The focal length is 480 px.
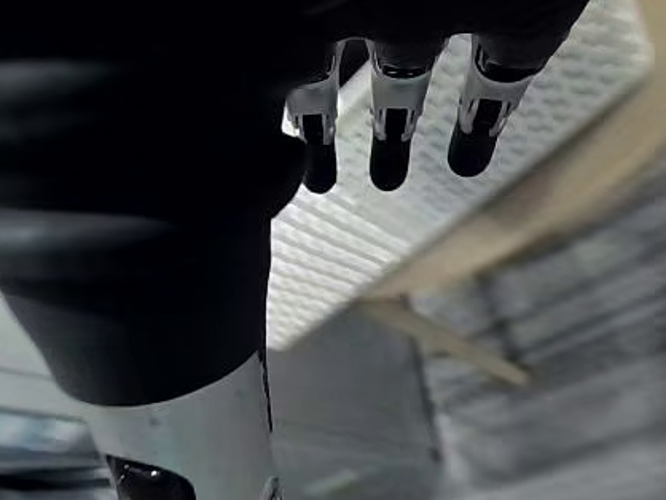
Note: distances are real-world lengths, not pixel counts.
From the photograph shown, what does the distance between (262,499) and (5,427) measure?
1.404 feet

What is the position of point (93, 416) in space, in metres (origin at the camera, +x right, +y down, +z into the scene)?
(-0.036, 0.025, 0.070)

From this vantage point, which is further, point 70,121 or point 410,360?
point 410,360

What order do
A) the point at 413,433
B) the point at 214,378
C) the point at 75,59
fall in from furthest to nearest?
the point at 413,433 > the point at 214,378 > the point at 75,59

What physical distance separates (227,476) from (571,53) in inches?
10.16

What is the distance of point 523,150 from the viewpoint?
0.923 ft

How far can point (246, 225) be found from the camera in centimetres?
6.1

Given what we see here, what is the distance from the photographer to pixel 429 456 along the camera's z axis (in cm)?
70.0

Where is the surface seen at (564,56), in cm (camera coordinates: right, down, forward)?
(11.7, -9.7, 25.2)

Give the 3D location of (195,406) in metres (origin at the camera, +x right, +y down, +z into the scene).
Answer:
(-0.020, 0.023, 0.070)

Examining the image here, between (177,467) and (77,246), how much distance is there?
0.043 meters

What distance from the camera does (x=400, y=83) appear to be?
0.430ft

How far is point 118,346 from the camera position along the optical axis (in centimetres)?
6.1

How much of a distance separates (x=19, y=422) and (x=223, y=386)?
0.433 metres

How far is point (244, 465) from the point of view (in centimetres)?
8.6

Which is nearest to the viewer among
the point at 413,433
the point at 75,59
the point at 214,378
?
the point at 75,59

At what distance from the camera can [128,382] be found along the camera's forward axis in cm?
6.4

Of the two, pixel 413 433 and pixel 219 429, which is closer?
pixel 219 429

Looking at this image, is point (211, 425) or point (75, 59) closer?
point (75, 59)

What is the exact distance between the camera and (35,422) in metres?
0.407

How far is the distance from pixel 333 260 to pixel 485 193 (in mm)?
121

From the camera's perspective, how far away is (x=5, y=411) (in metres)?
0.380

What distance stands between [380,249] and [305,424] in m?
0.399
